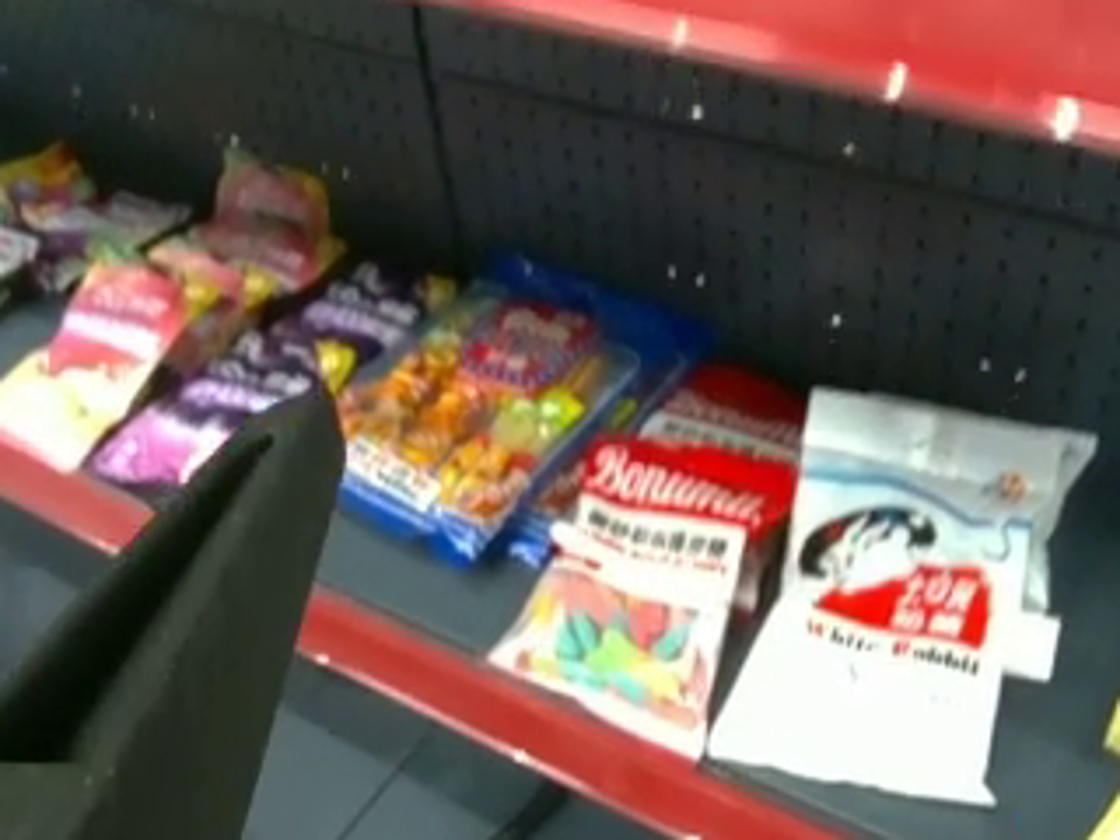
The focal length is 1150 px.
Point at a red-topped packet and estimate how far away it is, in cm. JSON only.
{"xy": [663, 554], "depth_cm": 62.5}
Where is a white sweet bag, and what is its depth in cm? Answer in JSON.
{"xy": [922, 596], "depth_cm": 59.1}
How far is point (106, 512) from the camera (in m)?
0.726
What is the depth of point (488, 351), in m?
0.750
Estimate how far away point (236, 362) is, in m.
0.789
